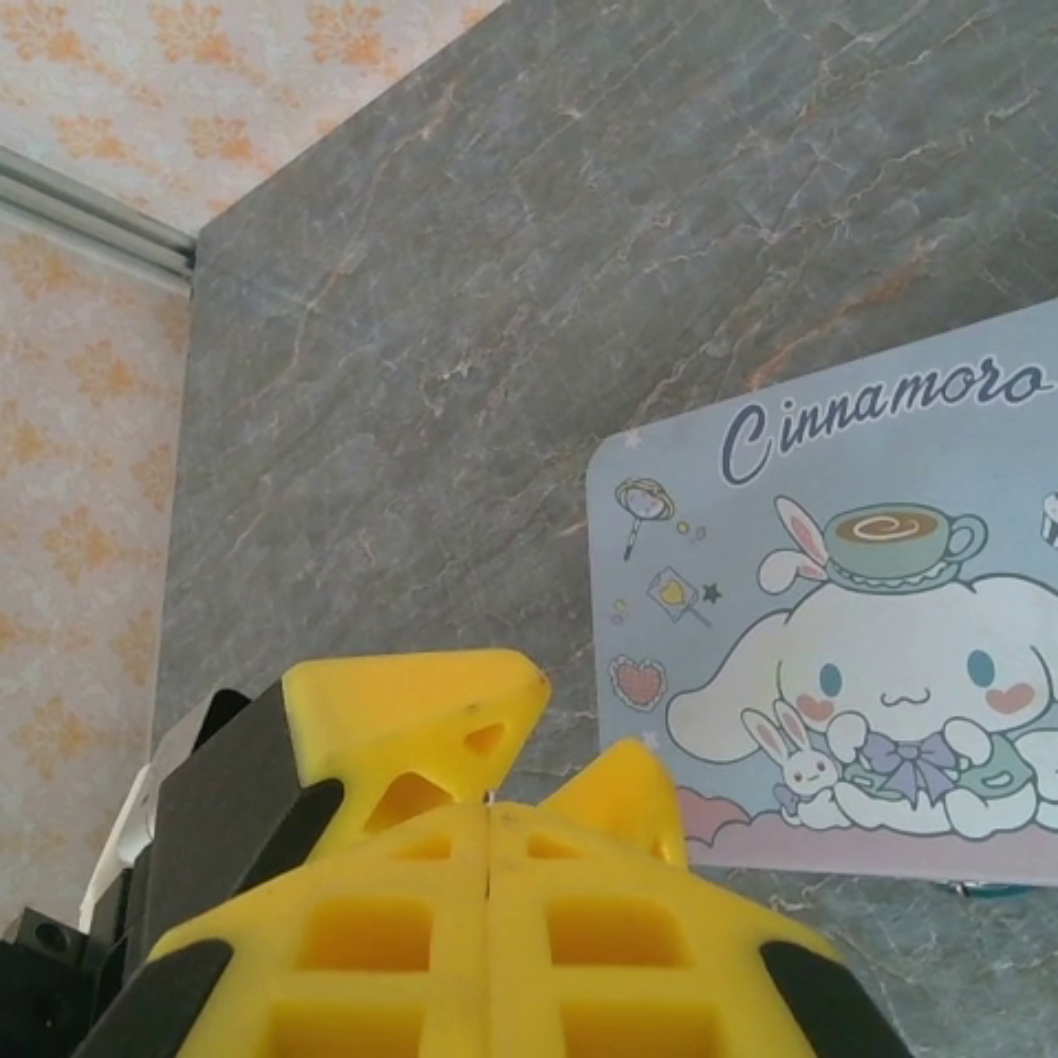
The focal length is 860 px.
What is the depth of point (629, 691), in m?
0.26
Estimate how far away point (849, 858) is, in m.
0.21
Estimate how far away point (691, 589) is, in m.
0.25
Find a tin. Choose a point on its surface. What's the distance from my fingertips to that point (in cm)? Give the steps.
Where the fingertips would meet: pixel (497, 845), depth ≈ 9.3 cm
Tin: pixel (926, 662), depth ≈ 20.3 cm
Ahead = object depth − fingertip depth = 20.3 − 9.3 = 11.0 cm
Right of the fingertips ≈ 10.2 cm
Down from the fingertips ≈ -0.2 cm
Total distance = √(ahead² + right² + down²) = √(11.0² + 10.2² + (-0.2)²) = 15.0 cm
